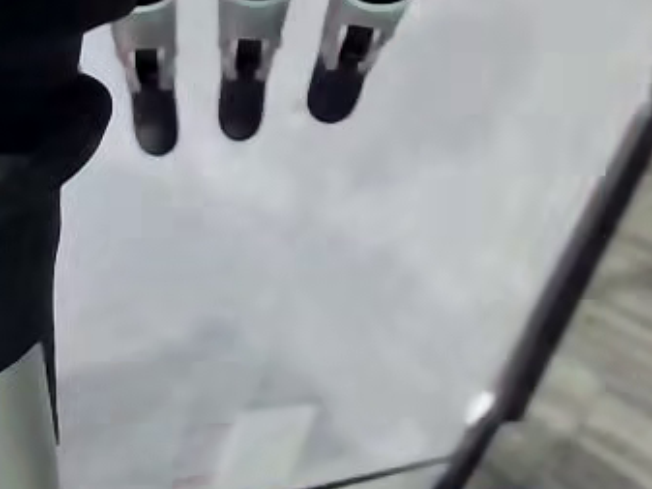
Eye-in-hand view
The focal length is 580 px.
Question: how far away is the point at [347, 234] from the camera in this shot
Give it in mm. Number only.
Answer: 476

Question: If I'm looking through this camera, how far away is the point at [471, 325] in mm? Number only.
Answer: 654

Question: I'd like the distance from the camera to the point at [496, 310]. Give it in mm. Number only.
Answer: 669

Question: Depth of the point at [649, 171] from the viewer in mm? Number only.
Answer: 623

Question: please estimate depth for the point at [353, 424]
Give it in mm. Number only.
Answer: 596

Question: What's nearer the camera in this picture, the point at [552, 397] or the point at [308, 223]?
Answer: point at [308, 223]

Question: Could you tell me how far apart the point at [347, 234] and the point at [649, 171] really are in mm? Number only.
Answer: 327

Question: Straight-line distance, the point at [552, 397] to the point at [353, 424] in mm? Number only.
Answer: 227

